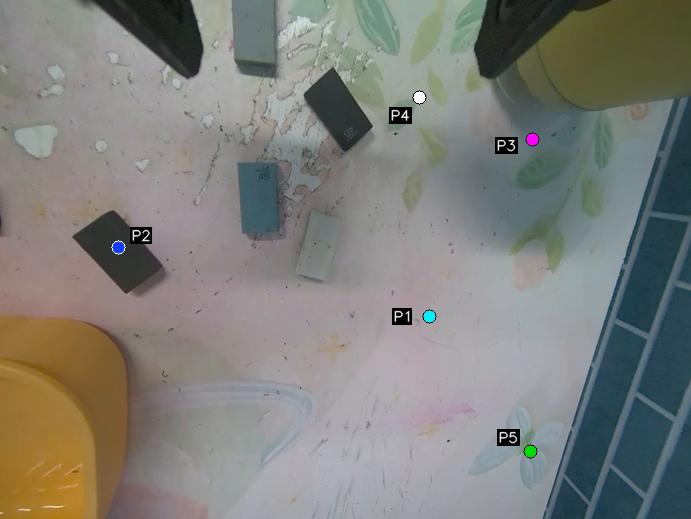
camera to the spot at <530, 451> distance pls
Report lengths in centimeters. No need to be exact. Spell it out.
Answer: thirty-four centimetres
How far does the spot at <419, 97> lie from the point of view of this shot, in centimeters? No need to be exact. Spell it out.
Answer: twenty-one centimetres
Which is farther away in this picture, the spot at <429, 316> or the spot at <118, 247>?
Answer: the spot at <429, 316>
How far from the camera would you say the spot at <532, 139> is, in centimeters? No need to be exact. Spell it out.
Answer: twenty-four centimetres
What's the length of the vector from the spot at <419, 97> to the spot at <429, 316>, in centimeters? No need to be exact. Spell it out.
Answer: sixteen centimetres
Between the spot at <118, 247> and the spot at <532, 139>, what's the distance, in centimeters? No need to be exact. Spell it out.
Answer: thirty-one centimetres
